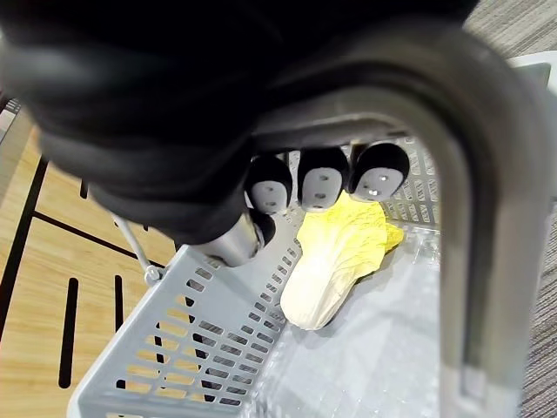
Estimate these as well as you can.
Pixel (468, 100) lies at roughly 0.044 m from the camera.
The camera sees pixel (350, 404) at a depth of 0.256 m.
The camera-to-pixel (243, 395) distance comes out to 0.279 m.
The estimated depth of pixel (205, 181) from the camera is 0.064 m.
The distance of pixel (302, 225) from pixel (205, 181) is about 0.249 m.
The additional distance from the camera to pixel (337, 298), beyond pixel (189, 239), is 0.200 m.
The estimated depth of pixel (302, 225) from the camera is 0.307 m.
